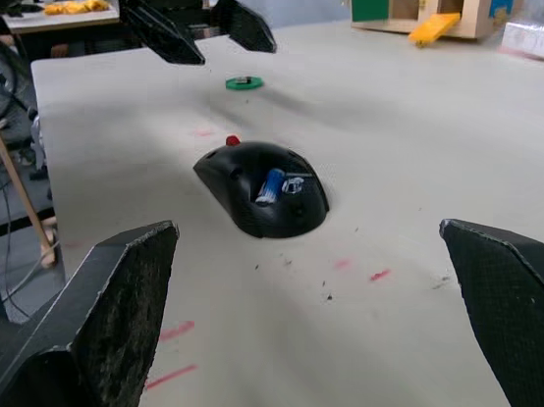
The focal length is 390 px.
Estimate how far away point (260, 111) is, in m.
0.402
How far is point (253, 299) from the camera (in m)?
0.177
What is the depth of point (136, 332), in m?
0.074
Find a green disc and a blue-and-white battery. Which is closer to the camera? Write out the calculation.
Green disc: at (241, 82), depth ≈ 47.6 cm
Blue-and-white battery: at (271, 188), depth ≈ 21.9 cm
Comparison: 21.9 < 47.6
Closer to the camera: blue-and-white battery
